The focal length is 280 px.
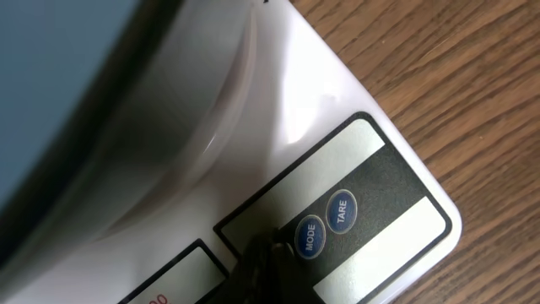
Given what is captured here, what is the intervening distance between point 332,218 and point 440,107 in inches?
2.71

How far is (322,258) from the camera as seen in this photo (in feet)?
0.320

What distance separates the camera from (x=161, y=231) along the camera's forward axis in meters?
0.096

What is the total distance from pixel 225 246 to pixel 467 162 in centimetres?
10.4

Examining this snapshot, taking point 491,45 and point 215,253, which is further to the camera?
point 491,45

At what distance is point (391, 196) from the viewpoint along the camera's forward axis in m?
0.097

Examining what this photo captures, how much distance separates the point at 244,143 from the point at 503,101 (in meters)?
0.111

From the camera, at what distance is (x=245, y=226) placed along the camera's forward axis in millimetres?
96

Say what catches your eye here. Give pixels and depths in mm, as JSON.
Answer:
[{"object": "scale", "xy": [329, 94], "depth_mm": 97}, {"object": "MODE button", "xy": [310, 236], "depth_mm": 97}]

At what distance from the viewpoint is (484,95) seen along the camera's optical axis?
0.378ft

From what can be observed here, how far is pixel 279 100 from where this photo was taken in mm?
97

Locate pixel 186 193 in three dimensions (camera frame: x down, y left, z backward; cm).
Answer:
(1.4, 3.0, -9.6)

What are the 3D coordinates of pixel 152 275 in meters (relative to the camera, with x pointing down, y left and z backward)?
(0.043, 0.042, -0.096)

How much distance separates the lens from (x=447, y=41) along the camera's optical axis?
0.118 m

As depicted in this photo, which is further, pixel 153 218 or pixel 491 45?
pixel 491 45

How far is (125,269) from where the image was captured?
9.6 cm

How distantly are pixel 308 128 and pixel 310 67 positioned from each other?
0.022m
